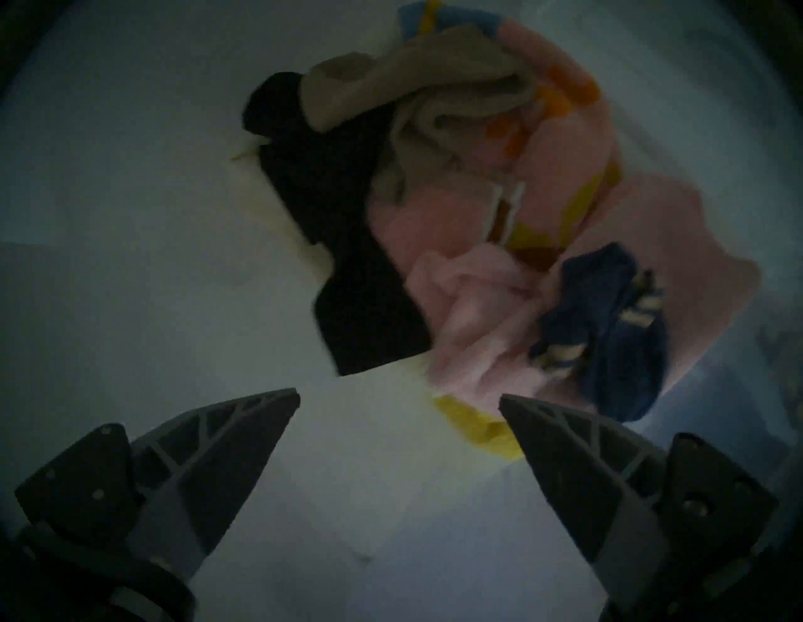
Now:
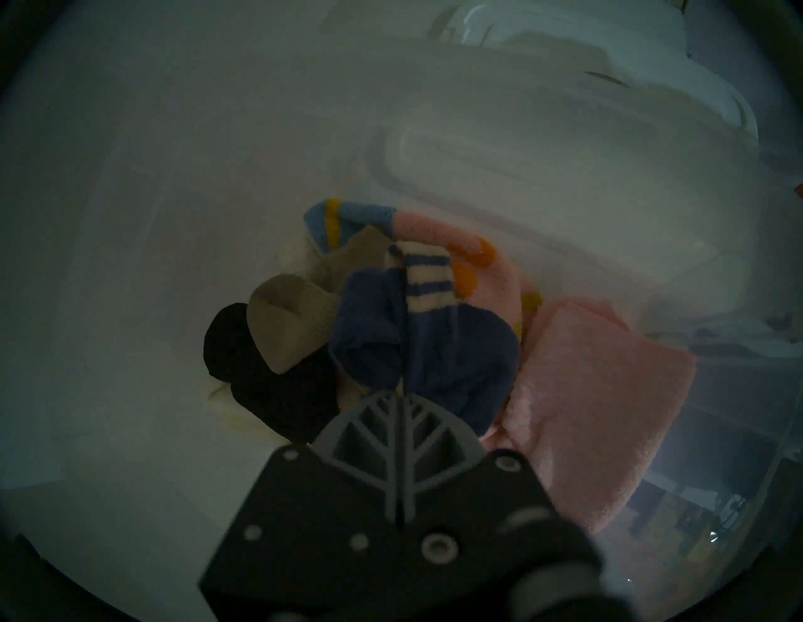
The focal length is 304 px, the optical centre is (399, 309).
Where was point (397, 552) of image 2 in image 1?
on the gripper
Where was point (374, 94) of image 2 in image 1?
out of view
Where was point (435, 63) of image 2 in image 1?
out of view
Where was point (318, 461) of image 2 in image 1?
on the gripper
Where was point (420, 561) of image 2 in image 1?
on the gripper
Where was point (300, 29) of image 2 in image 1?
out of view
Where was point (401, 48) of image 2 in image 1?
out of view
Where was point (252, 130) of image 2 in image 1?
out of view
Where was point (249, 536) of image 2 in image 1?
on the gripper
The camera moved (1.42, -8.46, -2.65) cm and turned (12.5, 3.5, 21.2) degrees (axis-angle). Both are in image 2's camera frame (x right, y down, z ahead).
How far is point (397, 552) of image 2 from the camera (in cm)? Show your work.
Same point in image 1: it moves with the camera, so can't triangulate
Depth ≈ 4.8 cm
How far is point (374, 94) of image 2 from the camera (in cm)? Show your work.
Same point in image 1: out of view, so can't triangulate
Depth ≈ 35.9 cm
